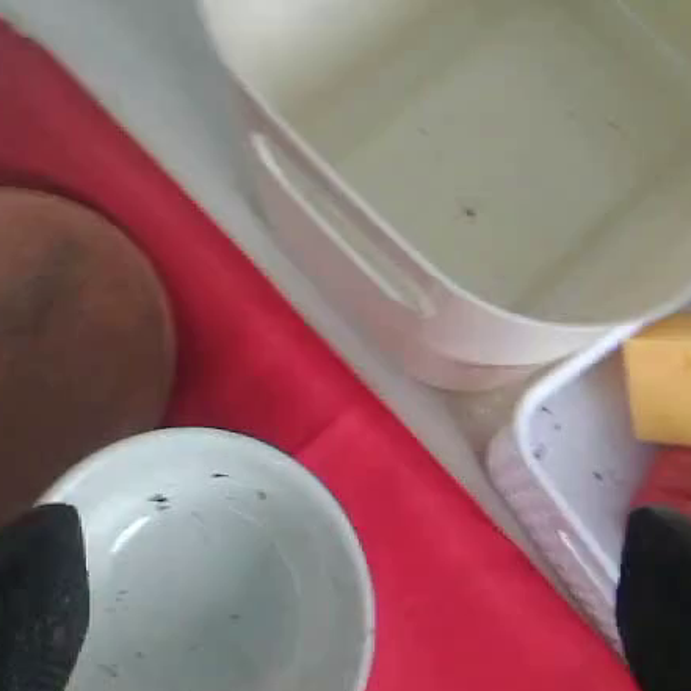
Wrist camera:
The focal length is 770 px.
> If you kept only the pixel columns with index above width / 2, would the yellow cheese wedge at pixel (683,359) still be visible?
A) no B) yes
B
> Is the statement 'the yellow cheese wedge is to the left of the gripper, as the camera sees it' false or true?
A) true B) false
B
